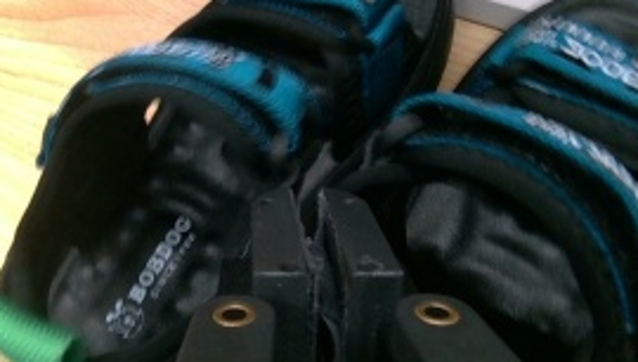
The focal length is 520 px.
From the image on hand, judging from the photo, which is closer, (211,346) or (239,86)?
(211,346)

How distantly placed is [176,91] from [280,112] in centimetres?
2.4

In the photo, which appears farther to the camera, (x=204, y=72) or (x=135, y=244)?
(x=135, y=244)

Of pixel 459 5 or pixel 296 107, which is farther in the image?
pixel 459 5

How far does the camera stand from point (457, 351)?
6.4 centimetres

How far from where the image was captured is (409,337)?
0.218 feet

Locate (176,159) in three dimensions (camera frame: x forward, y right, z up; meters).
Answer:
(0.157, -0.045, 0.007)

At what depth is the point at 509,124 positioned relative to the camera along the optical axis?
0.326 ft

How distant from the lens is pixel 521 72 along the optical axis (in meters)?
0.130

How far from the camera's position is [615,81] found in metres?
0.115

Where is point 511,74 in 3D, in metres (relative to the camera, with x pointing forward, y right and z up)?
(0.132, 0.047, 0.026)

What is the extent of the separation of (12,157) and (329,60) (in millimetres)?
151

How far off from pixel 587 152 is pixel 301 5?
3.50 inches

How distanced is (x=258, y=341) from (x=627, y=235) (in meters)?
0.069

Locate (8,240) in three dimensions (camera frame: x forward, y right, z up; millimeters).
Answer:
(192, -124, -24)

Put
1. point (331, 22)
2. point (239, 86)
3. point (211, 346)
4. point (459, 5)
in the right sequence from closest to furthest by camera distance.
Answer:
point (211, 346)
point (239, 86)
point (331, 22)
point (459, 5)

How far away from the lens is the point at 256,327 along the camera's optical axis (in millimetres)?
66

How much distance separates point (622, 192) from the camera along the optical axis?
9.3cm

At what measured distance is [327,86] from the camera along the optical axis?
0.142 m

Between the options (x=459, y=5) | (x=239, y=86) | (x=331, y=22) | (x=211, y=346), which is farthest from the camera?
(x=459, y=5)

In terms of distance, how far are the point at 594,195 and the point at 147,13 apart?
0.659ft

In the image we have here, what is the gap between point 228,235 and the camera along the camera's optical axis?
0.155 metres
